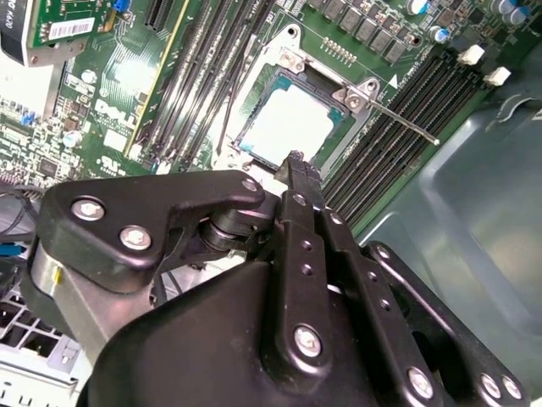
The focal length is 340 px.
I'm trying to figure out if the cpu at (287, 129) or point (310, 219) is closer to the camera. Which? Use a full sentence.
Between the cpu at (287, 129) and point (310, 219), the one more in the foreground is point (310, 219).

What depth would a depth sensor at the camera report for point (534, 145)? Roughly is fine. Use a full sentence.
The distance between the lens and point (534, 145) is 162 millimetres.

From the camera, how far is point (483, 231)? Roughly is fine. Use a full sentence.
Looking through the camera, point (483, 231) is about 165 millimetres away.

